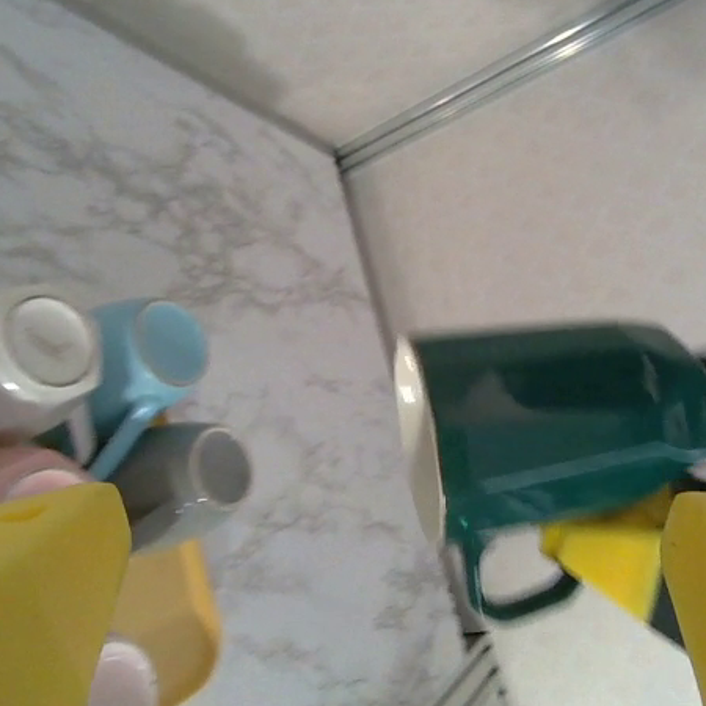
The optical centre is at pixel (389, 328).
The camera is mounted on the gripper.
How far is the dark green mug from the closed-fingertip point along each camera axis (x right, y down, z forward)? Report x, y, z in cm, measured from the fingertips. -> (4.8, 0.4, 11.5)
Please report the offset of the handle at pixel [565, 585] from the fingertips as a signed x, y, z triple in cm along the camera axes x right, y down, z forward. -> (6.9, 7.3, 14.8)
